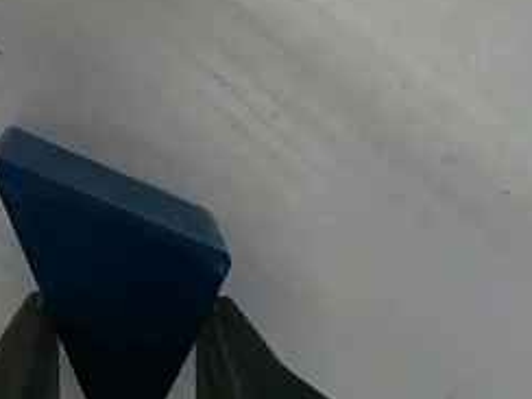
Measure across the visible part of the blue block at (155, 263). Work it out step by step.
Real size ≈ 2.9 cm
Endpoints: (49, 308), (220, 237)
Apparent size = √((220 − 49)² + (308 − 237)²) = 185 px
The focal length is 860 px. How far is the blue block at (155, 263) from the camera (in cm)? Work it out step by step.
Distance = focal length × real size / apparent size = 860 × 2.9 / 185 = 13.5 cm
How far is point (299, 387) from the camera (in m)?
0.099
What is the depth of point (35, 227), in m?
0.131
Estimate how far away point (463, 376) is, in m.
0.165
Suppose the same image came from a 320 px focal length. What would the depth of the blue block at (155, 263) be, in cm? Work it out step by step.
Distance = focal length × real size / apparent size = 320 × 2.9 / 185 = 5.0 cm
